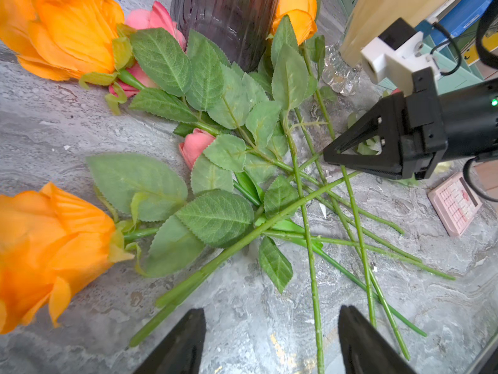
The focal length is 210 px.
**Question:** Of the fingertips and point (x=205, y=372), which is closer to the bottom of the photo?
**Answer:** point (x=205, y=372)

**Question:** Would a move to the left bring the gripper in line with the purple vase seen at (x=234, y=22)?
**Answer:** yes

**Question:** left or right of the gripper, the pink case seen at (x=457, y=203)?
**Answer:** right

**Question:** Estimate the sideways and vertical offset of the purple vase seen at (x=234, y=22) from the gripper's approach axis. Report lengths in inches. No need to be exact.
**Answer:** 1 inch left, 5 inches up

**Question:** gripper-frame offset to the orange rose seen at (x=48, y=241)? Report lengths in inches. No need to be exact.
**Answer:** 4 inches left; 1 inch up; 1 inch forward

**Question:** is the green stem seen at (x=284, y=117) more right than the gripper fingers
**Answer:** yes

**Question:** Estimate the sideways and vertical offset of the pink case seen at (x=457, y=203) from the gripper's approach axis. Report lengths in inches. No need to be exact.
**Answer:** 13 inches right, 4 inches down

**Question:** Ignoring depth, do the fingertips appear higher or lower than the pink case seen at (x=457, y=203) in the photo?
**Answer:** lower

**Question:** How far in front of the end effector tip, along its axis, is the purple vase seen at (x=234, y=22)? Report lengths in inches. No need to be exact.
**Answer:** approximately 7 inches

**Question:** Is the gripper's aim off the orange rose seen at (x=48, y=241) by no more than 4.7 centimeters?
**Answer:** no

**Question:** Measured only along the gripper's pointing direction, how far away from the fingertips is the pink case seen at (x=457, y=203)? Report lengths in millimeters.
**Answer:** approximately 270 millimeters

